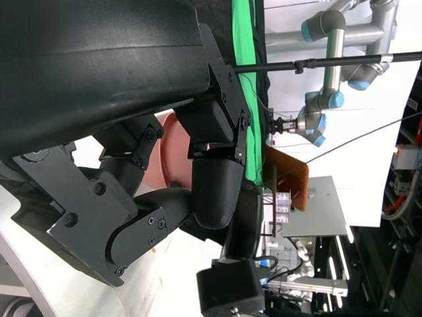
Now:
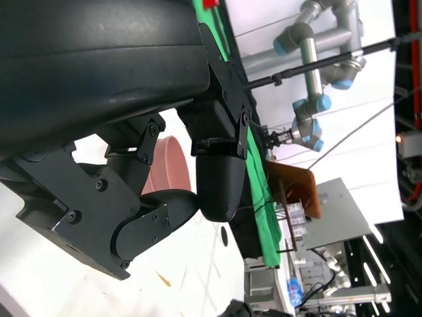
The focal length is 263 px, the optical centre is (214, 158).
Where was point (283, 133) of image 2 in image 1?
[288, 121]
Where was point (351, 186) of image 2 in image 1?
[339, 186]
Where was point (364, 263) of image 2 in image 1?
[330, 257]
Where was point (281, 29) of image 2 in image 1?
[313, 12]
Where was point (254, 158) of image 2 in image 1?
[256, 141]
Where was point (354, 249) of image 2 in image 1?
[324, 243]
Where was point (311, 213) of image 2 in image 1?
[297, 205]
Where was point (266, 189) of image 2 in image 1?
[260, 172]
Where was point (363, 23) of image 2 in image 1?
[397, 25]
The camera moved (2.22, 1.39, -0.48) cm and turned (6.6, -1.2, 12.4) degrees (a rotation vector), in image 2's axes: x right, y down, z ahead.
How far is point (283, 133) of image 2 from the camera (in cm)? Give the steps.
Match in image 1: (288, 121)
Lens distortion: small
Without the rotation = (288, 121) rotated by (-6.6, 1.2, -12.4) degrees = (287, 136)
Disparity in x = 287 - 283 = 4 px, too small to triangulate
Depth: about 139.3 cm
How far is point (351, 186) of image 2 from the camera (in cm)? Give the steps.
Match in image 1: (339, 186)
Lens distortion: small
Without the rotation = (339, 186) rotated by (-6.6, 1.2, -12.4) degrees = (354, 188)
Disparity in x = 354 - 351 = 3 px, too small to triangulate
Depth: about 231.1 cm
